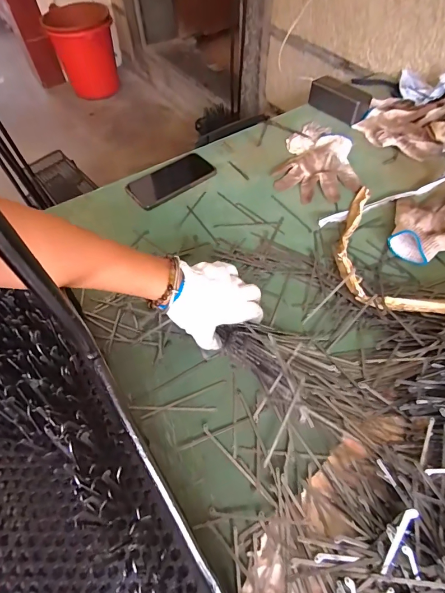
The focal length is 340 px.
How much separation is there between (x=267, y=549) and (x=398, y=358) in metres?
0.263

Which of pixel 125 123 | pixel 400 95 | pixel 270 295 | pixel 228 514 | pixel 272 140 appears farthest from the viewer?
pixel 125 123

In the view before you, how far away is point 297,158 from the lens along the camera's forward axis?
0.656 meters

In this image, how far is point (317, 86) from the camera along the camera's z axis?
2.498 ft

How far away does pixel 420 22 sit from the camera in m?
0.773

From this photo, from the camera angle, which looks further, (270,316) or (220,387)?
(270,316)

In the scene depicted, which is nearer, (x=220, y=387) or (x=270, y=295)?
(x=220, y=387)

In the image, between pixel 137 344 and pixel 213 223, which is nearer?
pixel 137 344

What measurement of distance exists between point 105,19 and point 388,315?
7.209 feet

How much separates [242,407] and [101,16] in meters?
2.239

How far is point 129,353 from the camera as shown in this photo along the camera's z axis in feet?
1.464

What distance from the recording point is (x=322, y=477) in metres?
0.359

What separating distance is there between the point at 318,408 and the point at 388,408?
81 millimetres

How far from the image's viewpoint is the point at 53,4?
1836mm

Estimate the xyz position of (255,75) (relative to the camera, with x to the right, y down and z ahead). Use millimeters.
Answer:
(129, -856, 1317)

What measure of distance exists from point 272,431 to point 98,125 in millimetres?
2029

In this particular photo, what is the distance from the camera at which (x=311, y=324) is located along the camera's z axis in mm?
465

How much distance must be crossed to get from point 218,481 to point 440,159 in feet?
2.312

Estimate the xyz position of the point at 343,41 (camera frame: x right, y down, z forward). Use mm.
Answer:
(327, -690, 920)

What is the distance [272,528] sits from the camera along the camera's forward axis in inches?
13.17

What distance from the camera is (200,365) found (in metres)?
0.437

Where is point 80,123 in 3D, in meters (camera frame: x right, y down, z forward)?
(-0.797, -0.973, 1.908)

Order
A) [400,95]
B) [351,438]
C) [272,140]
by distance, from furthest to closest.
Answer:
1. [400,95]
2. [272,140]
3. [351,438]
